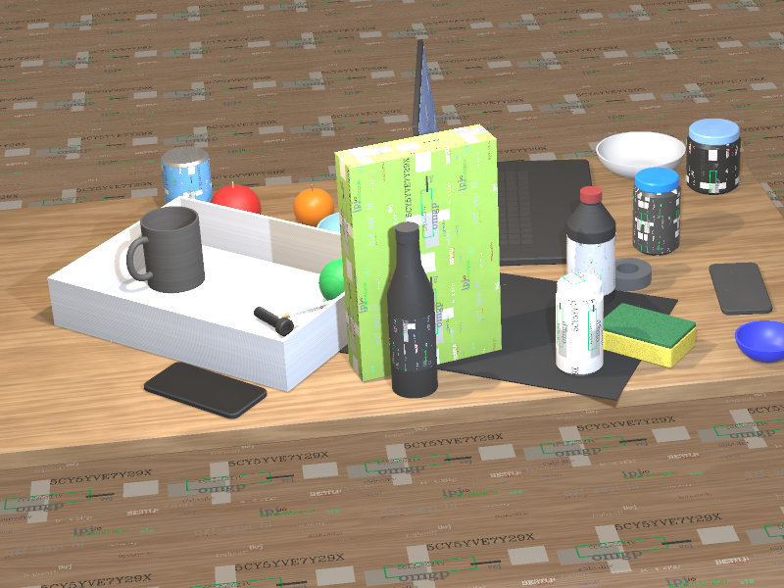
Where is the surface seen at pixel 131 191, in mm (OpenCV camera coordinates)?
(-734, -289, 5294)

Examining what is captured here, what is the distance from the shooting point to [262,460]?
402.0 centimetres

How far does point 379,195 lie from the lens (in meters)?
2.346

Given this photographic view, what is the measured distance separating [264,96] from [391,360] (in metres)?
3.568

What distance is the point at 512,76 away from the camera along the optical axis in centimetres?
593.3

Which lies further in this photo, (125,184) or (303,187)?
(125,184)

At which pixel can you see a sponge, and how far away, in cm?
[648, 335], 245.7 cm

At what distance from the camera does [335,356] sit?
8.284 ft

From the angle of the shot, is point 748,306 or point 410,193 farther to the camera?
point 748,306

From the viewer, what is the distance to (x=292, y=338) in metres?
2.426

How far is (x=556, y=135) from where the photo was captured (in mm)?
5499

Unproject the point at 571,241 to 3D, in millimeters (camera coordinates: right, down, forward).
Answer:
(247, -72, 2579)

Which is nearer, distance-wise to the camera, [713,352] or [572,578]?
[713,352]

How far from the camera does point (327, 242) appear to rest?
2.697 metres

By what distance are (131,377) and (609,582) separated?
1390 mm

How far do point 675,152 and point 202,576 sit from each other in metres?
1.305

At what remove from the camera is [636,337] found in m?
2.458

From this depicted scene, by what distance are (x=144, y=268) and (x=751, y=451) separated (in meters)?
1.671
